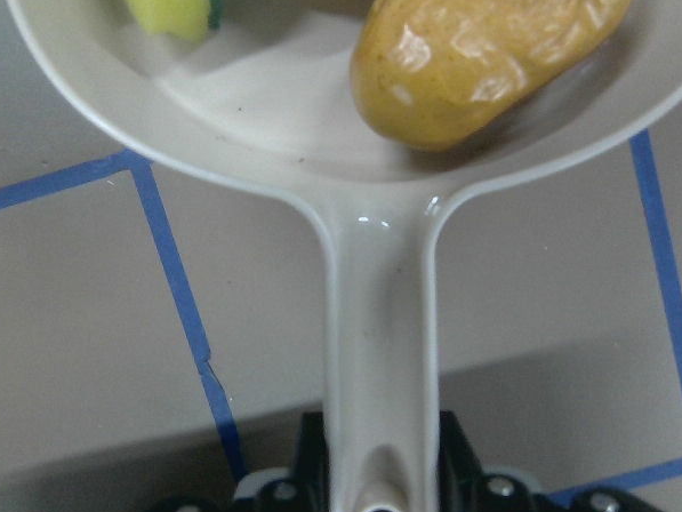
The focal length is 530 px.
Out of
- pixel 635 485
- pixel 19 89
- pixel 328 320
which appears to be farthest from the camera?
pixel 635 485

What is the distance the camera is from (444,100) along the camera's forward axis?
0.484 ft

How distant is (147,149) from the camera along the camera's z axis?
0.508 ft

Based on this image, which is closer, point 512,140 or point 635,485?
point 512,140

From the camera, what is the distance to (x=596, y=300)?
10.52 inches

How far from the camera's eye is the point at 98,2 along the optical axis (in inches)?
7.20

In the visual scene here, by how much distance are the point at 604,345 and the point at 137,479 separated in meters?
0.253

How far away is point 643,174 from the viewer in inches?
10.22

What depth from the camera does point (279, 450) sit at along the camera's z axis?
0.278 meters

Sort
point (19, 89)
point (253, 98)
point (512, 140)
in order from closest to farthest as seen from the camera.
point (512, 140), point (253, 98), point (19, 89)

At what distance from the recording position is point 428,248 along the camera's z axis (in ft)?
0.479

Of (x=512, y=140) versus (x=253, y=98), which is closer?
(x=512, y=140)

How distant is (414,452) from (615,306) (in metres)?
0.182

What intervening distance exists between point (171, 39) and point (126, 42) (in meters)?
0.018

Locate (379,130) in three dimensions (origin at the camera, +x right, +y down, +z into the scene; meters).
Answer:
(0.012, -0.039, 0.166)

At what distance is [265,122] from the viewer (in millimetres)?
202

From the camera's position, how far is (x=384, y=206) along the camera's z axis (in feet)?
0.494

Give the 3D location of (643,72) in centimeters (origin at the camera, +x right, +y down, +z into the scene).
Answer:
(9.1, -5.5, 16.0)

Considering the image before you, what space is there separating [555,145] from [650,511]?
0.336ft

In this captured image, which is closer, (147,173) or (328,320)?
(328,320)

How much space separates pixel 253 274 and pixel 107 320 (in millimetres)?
79

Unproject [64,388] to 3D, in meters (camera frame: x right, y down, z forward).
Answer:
(-0.144, 0.069, 0.275)
